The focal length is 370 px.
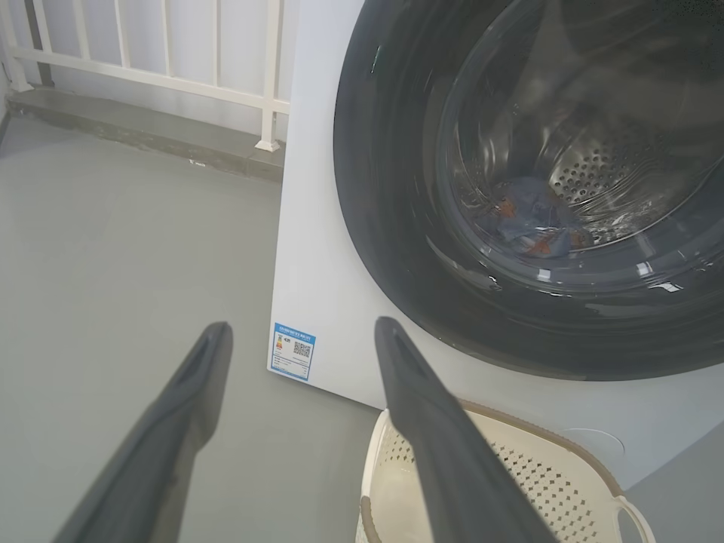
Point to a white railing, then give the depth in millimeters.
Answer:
[167,41], 1118 millimeters

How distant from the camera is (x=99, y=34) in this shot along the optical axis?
113.3cm

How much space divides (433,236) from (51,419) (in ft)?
1.943

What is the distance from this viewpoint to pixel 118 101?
1.326m

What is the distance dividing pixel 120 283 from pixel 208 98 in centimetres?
85.7

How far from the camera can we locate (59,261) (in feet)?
2.434

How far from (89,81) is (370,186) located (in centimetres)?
152.0

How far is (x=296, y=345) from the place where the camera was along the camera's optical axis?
56.2 centimetres

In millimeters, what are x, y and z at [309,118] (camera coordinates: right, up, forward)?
(-55, 160, 387)

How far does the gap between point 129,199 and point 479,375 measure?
3.411ft

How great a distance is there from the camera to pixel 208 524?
1.361 feet

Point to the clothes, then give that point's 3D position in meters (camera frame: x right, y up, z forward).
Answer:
[532,217], at (0.228, 0.071, 0.523)

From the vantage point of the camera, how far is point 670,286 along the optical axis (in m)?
0.400

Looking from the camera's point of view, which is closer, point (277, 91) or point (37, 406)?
point (37, 406)

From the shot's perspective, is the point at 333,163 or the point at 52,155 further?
the point at 52,155

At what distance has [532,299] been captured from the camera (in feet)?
1.403

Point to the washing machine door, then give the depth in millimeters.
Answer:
(404, 227), 403 millimeters

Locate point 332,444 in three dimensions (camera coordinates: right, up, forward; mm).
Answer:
(-44, -268, 550)

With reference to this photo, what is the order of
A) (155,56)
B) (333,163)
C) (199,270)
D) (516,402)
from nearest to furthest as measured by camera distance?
1. (333,163)
2. (516,402)
3. (199,270)
4. (155,56)

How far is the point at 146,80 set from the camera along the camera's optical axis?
3.928 feet
